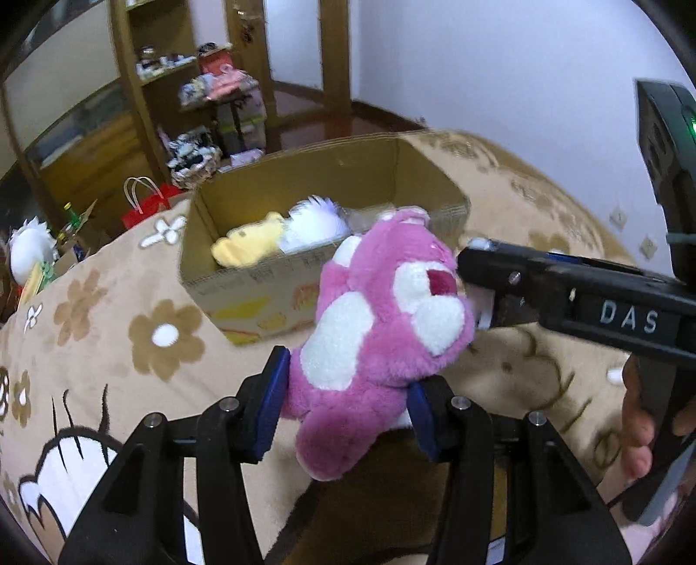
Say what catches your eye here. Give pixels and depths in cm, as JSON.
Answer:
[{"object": "red paper bag", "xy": [146, 209], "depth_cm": 69.1}, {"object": "cardboard box", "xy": [305, 278], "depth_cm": 20.4}, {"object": "white fluffy toy", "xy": [313, 226], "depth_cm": 21.3}, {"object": "yellow plush toy", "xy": [248, 248], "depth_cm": 24.7}, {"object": "pink plush bear", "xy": [374, 330], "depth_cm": 9.6}, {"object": "tan blanket", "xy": [131, 304], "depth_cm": 28.4}]

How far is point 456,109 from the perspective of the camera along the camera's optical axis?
1202mm

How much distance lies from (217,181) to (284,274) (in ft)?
0.488

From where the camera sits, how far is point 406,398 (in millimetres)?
96

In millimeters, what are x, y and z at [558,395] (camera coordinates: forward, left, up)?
(201, -230, -120)

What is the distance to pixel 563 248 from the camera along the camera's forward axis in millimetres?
312

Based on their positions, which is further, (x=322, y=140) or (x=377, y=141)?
(x=322, y=140)

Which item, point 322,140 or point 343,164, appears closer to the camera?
point 343,164

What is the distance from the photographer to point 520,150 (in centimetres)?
100.5

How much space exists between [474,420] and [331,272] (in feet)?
0.285

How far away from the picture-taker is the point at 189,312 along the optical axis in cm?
27.8

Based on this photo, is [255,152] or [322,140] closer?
[255,152]

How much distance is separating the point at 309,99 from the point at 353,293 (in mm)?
2233

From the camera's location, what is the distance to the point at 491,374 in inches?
8.89

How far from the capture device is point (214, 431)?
61 millimetres

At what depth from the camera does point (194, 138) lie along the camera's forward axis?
3.497 feet

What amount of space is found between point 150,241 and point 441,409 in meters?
0.471

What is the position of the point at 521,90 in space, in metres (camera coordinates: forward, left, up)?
(0.801, -0.832, 0.914)
